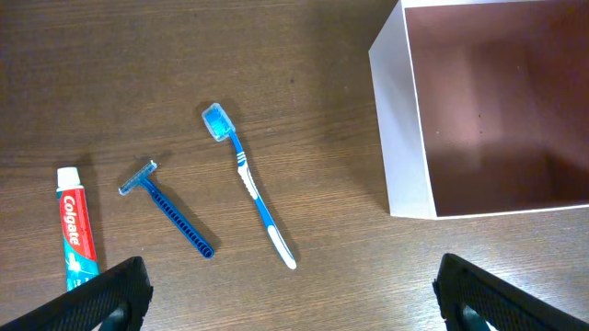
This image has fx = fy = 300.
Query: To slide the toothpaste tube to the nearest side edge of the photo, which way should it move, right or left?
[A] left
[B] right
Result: A
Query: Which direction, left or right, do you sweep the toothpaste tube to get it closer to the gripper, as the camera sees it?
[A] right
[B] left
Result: A
